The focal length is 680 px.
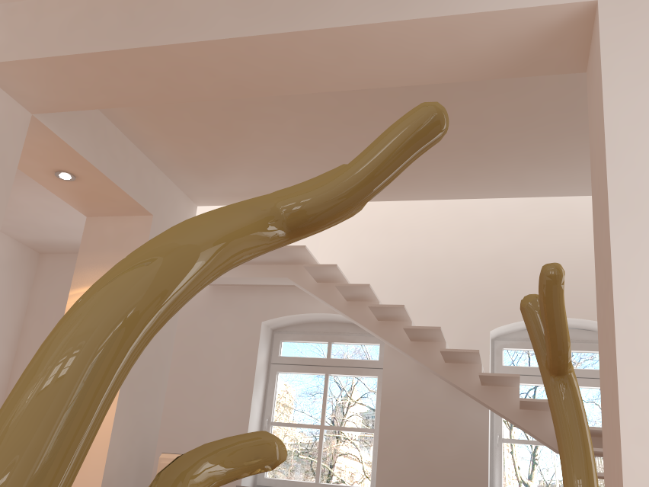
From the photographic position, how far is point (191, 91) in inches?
146

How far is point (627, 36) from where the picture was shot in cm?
271

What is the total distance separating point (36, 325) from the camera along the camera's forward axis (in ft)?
25.3

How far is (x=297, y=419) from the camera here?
865 cm

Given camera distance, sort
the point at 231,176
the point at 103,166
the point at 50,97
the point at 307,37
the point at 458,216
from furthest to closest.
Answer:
the point at 458,216, the point at 231,176, the point at 103,166, the point at 50,97, the point at 307,37

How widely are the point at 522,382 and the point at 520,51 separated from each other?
13.3 ft

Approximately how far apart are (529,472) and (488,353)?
2.32 metres

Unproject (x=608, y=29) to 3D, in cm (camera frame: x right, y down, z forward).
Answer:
(114, -86, 274)

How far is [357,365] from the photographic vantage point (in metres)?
6.90

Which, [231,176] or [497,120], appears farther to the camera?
[231,176]

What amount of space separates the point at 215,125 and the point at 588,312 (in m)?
3.76

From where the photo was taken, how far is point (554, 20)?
2943 mm

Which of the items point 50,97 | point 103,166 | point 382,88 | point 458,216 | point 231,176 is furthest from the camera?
point 458,216

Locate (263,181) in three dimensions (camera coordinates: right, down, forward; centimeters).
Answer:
(-51, -51, 563)

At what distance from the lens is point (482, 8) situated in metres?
2.94

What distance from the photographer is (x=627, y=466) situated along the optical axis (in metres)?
2.15

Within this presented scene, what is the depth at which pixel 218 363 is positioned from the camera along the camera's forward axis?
6.94 m

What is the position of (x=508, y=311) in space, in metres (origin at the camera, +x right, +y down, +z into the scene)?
(1.73, 0.64, 6.38)

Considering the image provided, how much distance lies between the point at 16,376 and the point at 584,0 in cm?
698

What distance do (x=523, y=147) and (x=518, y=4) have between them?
6.40ft

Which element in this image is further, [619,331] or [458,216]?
[458,216]

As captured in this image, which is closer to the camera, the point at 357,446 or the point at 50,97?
the point at 50,97

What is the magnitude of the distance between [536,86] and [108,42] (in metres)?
2.44
